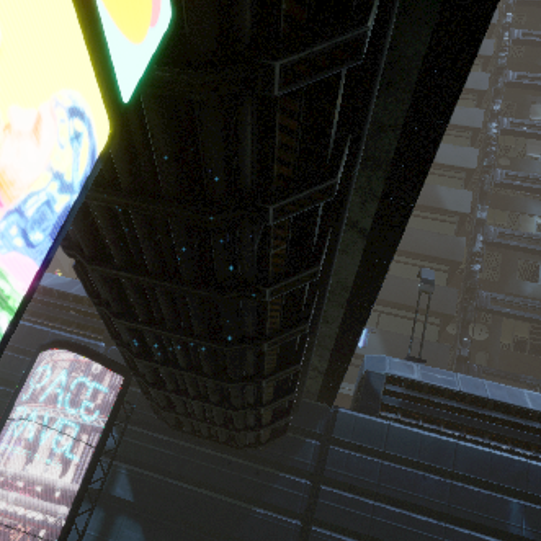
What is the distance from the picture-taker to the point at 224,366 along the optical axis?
7.93 m

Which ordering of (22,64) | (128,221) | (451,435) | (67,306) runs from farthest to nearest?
(67,306) > (451,435) > (128,221) > (22,64)

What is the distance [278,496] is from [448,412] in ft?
15.4

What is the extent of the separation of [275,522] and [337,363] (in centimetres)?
380

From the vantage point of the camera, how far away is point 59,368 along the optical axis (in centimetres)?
1289

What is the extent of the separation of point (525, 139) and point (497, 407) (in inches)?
1047

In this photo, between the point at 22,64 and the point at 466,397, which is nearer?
the point at 22,64

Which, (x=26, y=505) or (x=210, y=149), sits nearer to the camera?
(x=210, y=149)

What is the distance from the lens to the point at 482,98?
3368 cm

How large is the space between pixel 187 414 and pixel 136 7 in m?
9.62

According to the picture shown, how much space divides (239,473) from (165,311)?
6681 millimetres

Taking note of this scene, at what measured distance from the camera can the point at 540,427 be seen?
42.7 feet

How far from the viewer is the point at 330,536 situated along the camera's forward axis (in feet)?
36.1

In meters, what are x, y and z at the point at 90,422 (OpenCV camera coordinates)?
(-4.47, 3.79, 12.13)

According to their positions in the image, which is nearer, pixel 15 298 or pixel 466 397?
pixel 15 298

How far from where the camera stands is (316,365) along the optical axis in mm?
11435

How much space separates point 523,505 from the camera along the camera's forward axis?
456 inches

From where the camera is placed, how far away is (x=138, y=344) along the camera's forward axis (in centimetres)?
783

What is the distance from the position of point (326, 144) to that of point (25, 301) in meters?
3.56

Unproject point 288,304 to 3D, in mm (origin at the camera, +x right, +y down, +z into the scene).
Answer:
(192, 474, 6806)

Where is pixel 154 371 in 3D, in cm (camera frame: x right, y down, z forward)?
(-206, 180, 885)

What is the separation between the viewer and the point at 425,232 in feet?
90.7

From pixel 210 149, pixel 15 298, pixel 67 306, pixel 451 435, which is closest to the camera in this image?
pixel 15 298
